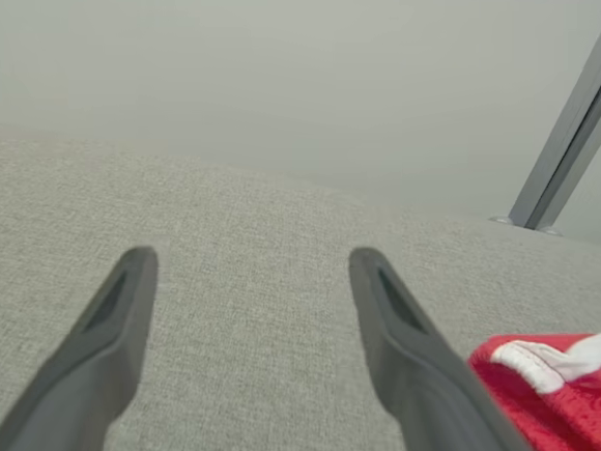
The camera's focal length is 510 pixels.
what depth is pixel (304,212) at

That's 0.354 m.

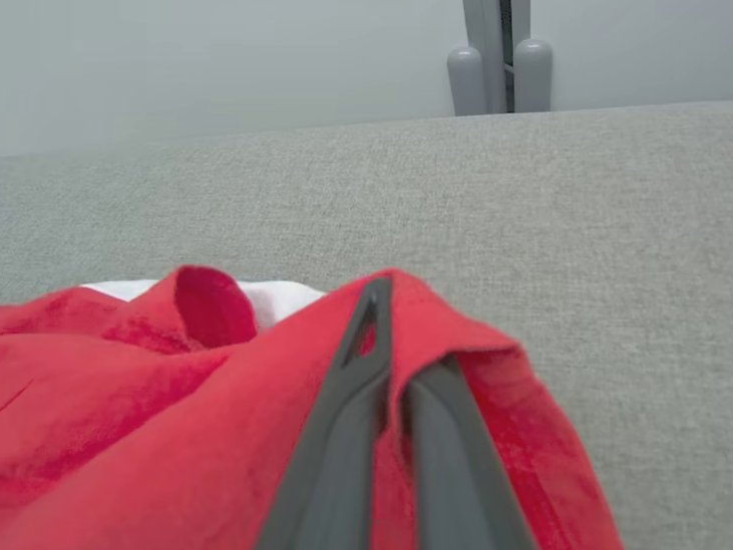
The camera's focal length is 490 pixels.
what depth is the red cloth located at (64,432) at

That's 0.157 m.

